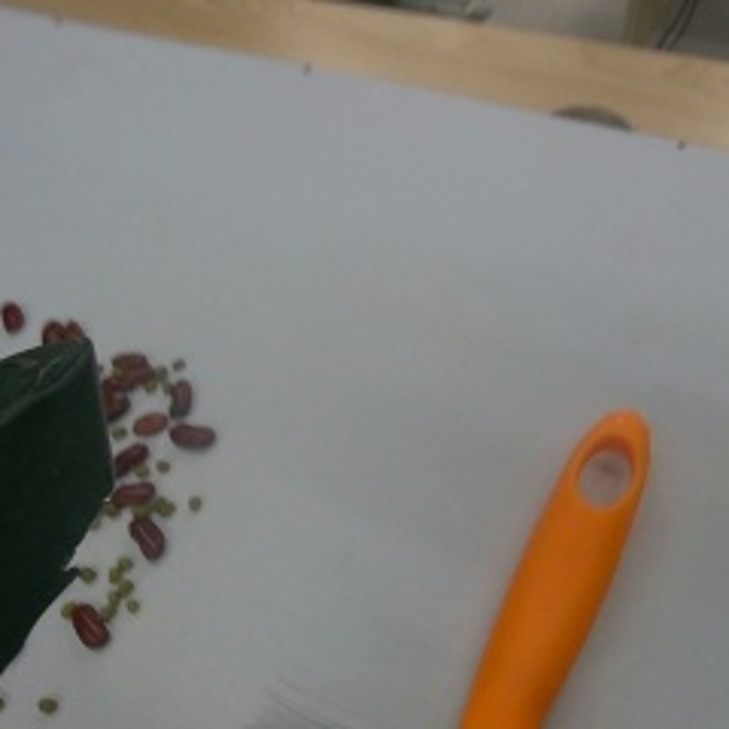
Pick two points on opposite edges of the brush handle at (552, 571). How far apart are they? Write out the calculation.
Actual size ~ 2.4 cm
Edge pixels: (520, 558), (604, 594)
Apparent size = sqrt((604 - 520)**2 + (594 - 558)**2) = 91 px
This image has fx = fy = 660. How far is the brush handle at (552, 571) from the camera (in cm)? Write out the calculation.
Depth = focal length * actual size / apparent size = 660 * 2.4 / 91 = 17.4 cm
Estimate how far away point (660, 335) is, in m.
0.242
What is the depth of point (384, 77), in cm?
38.3
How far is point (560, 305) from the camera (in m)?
0.255
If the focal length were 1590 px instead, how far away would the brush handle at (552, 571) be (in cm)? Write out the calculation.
Depth = focal length * actual size / apparent size = 1590 * 2.4 / 91 = 41.9 cm
